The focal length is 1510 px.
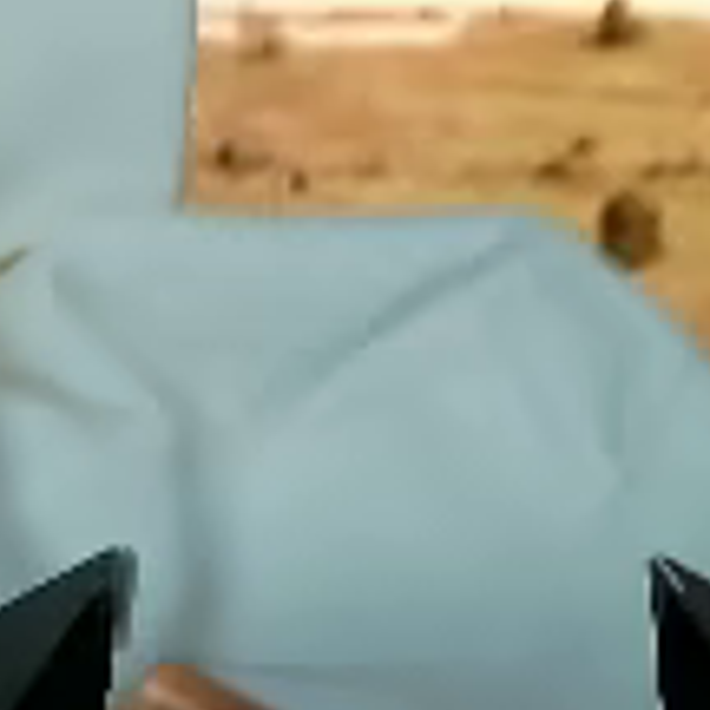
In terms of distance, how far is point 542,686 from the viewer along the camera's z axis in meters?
0.30

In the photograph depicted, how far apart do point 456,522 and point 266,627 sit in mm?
47

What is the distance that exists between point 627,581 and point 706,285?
6.1 cm

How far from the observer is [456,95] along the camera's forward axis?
0.28m

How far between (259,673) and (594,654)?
70 millimetres

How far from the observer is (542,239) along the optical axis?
284mm

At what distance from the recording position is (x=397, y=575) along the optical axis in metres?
0.30

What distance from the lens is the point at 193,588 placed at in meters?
0.31

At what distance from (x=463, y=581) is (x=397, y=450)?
0.03 metres

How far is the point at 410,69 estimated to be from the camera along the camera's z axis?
28.1 centimetres

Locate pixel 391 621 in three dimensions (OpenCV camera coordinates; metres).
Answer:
(0.007, 0.054, 0.304)

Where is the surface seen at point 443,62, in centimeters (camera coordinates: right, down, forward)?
(1.6, -5.4, 28.0)

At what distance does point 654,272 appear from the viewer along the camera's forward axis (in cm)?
28.1

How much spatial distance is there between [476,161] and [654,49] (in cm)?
3.8

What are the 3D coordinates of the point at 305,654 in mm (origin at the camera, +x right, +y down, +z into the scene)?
(-10, 62, 309)

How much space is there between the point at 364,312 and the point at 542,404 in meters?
0.04

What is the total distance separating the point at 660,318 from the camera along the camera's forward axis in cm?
28.2

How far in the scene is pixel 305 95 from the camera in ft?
0.94
